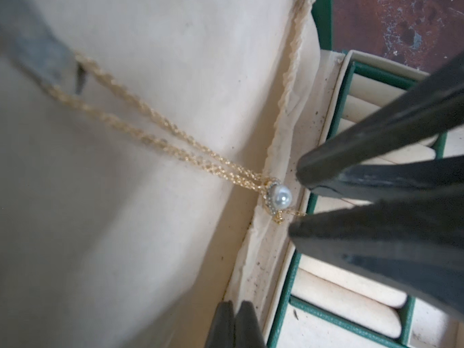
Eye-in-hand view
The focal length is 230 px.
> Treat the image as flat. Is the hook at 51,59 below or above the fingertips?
The hook at 51,59 appears above the fingertips in the image.
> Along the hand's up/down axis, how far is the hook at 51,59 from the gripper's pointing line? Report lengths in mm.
On the wrist cam picture, the hook at 51,59 is away from where the fingers aim, vertically, by 88 millimeters up.
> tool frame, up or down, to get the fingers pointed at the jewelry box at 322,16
To aim directly at the jewelry box at 322,16, the end effector must shift, in its own frame, up.
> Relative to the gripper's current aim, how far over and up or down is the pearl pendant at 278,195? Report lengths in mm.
To aim the arm at the pearl pendant at 278,195, jog it 20 millimeters to the right and 38 millimeters up.
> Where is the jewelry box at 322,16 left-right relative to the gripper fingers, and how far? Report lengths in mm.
Laterally, the jewelry box at 322,16 lies away from the gripper tips by 53 millimeters to the right.
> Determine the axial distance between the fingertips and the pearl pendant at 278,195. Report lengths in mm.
Measured along the approach axis, the fingertips are short of the pearl pendant at 278,195 by 27 millimeters.
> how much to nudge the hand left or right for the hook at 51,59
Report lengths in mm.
Taken left-right from the claw, the hook at 51,59 is located 35 millimeters to the left.
